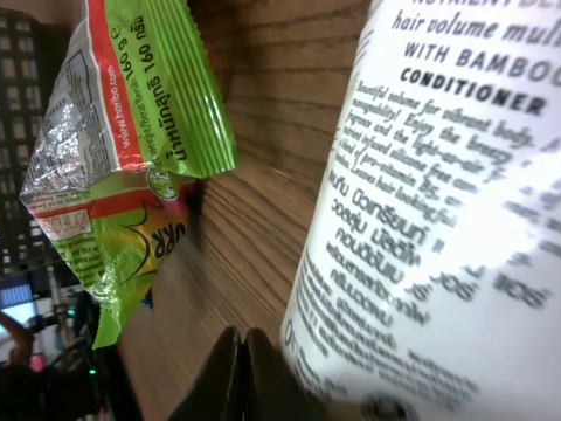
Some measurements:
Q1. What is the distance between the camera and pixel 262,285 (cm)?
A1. 14.9

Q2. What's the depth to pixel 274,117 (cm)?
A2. 12.6

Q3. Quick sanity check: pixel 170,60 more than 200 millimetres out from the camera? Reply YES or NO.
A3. NO

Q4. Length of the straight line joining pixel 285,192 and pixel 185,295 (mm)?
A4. 131

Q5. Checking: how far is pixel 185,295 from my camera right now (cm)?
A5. 22.8

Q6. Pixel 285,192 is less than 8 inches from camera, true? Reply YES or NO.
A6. YES

